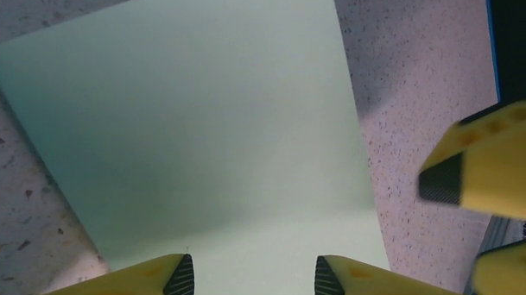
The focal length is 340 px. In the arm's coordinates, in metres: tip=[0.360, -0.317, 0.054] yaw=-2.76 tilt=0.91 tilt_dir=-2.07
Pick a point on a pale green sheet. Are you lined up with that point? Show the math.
Pale green sheet: pixel (189, 105)
Where the gripper would land, going straight down: (197, 252)
Error right in the image ≈ -0.010 m
Error up in the image ≈ 0.047 m
Image right, in the arm's axes = (cos(yaw), sin(yaw)) = (cos(-2.76), sin(-2.76)) = (-0.928, -0.372)
Image up, in the arm's axes = (-sin(yaw), cos(yaw)) = (0.372, -0.928)
Move = error right × image right + error up × image up = -0.010 × (-0.928, -0.372) + 0.047 × (0.372, -0.928) = (0.027, -0.040) m
Goal = tip + move = (0.360, -0.317) + (0.027, -0.040) = (0.387, -0.357) m
Distance to move = √(0.027² + (-0.040)²) = 0.048 m
Lined up (within 0.02 m)? 0.048 ≥ 0.02, so no
